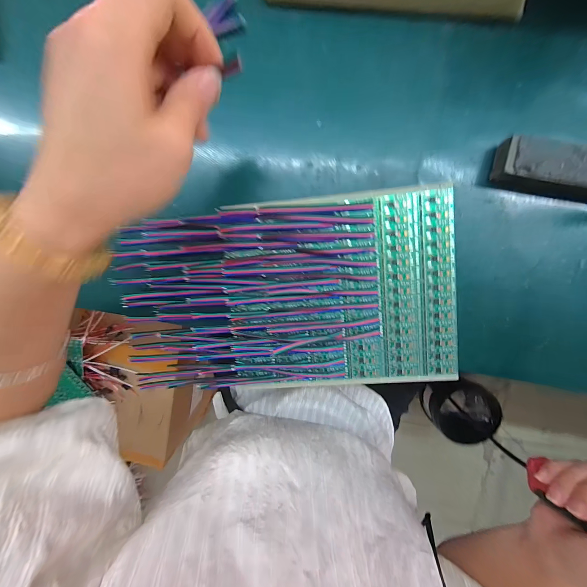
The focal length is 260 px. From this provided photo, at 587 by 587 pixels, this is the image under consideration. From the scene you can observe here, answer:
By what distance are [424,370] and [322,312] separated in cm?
10.3

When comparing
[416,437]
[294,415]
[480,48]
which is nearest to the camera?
[480,48]

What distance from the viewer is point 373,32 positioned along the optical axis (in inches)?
8.00

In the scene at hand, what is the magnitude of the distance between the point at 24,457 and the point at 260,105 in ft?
0.99

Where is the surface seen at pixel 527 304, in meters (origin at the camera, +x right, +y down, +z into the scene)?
(0.200, 0.009, 0.219)

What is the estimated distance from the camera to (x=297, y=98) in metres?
0.21

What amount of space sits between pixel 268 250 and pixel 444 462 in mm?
1138

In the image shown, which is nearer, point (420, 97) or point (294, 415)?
point (420, 97)

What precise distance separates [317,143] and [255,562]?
31.1 cm

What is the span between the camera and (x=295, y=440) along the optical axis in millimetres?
276

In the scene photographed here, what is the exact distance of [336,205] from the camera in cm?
21.9

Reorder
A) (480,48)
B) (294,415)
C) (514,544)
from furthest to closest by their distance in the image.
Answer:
(294,415) > (514,544) > (480,48)

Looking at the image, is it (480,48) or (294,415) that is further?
(294,415)

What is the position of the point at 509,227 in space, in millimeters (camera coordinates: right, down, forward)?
(180, -55, 213)

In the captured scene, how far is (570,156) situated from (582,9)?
0.12 meters

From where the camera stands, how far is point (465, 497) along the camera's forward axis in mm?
887

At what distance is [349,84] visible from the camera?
210 millimetres

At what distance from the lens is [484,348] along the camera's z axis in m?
0.23

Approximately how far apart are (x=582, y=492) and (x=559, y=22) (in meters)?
0.36

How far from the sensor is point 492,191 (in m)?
0.21

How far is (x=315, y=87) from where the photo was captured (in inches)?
8.37

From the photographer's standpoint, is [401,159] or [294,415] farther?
[294,415]

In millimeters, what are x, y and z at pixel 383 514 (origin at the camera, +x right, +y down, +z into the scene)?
(81, 201, 233)
